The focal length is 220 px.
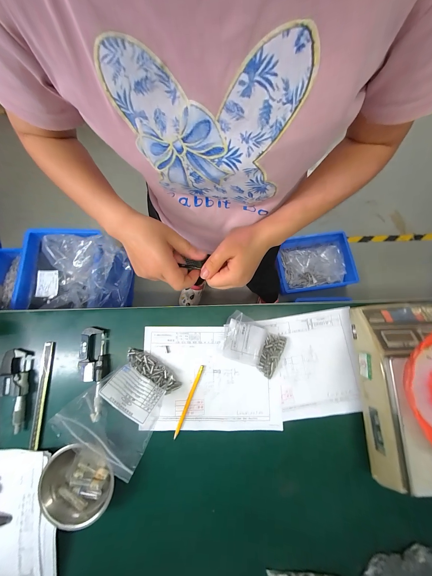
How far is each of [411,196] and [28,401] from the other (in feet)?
6.452

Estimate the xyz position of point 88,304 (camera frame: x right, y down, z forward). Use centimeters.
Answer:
(-46.2, 6.0, 78.7)

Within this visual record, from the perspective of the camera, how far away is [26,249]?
0.834 meters

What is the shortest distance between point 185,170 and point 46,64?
0.126 meters

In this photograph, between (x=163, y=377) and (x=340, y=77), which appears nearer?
(x=340, y=77)

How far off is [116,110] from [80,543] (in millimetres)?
655

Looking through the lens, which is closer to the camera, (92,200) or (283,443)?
(92,200)

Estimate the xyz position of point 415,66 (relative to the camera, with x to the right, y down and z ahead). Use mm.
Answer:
(146, -162, 159)

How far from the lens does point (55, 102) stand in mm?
213

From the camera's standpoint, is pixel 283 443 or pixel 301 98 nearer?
pixel 301 98

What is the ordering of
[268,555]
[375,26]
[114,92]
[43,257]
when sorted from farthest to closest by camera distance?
[43,257]
[268,555]
[114,92]
[375,26]

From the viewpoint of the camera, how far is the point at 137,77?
0.528 ft

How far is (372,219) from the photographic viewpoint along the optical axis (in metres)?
1.320

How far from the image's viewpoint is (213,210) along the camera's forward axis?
0.322 metres

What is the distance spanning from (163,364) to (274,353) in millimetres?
238

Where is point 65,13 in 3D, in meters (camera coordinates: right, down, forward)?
(-0.099, -0.181, 0.143)

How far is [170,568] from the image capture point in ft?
1.268

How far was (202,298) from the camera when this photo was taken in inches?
48.37

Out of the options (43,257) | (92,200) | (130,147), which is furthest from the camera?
(43,257)

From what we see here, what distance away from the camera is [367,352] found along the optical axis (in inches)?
16.62

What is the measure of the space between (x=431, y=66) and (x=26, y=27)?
292 millimetres

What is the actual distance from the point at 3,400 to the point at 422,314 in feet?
2.829

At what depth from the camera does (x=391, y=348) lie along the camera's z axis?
398mm
